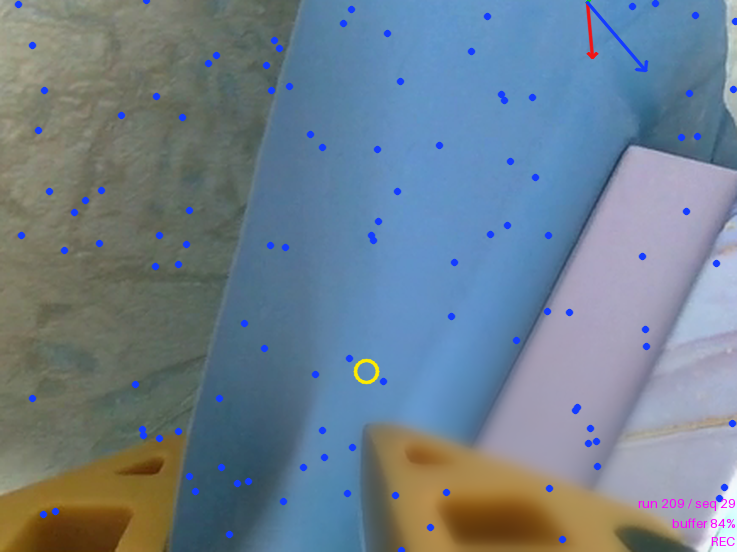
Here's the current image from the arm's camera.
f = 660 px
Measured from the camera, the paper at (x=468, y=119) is 14.8 cm away.
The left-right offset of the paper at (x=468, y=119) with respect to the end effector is 4.2 cm to the right.
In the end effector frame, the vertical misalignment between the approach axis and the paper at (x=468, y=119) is 2.6 cm up.
